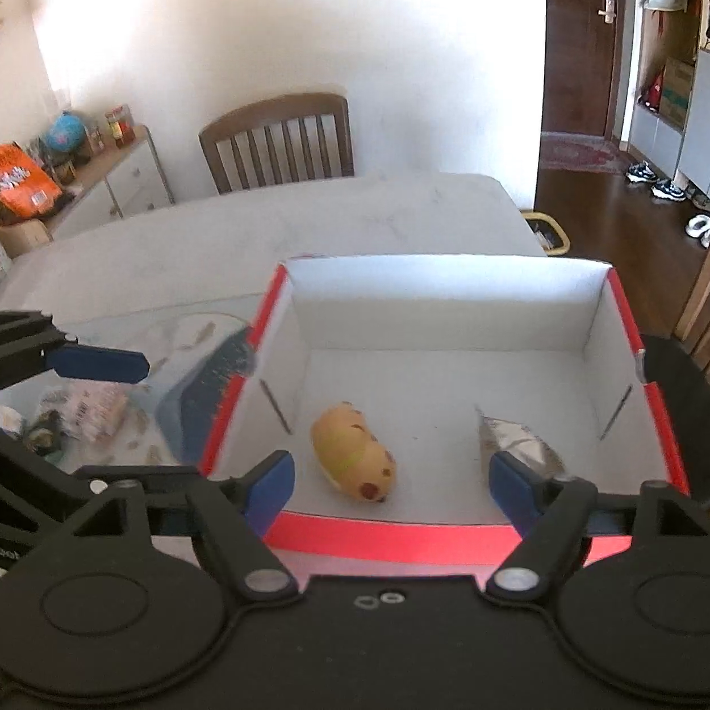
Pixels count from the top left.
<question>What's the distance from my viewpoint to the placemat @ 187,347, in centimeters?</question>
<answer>44.1 cm</answer>
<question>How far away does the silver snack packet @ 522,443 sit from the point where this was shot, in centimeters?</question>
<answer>27.5 cm</answer>
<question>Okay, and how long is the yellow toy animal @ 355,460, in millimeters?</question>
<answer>77 mm</answer>
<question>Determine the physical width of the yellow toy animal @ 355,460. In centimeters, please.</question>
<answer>4.4 cm</answer>
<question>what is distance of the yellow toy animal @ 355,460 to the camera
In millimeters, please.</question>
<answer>285 mm</answer>
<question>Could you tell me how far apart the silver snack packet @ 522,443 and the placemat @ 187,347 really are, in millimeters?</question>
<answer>368 mm</answer>
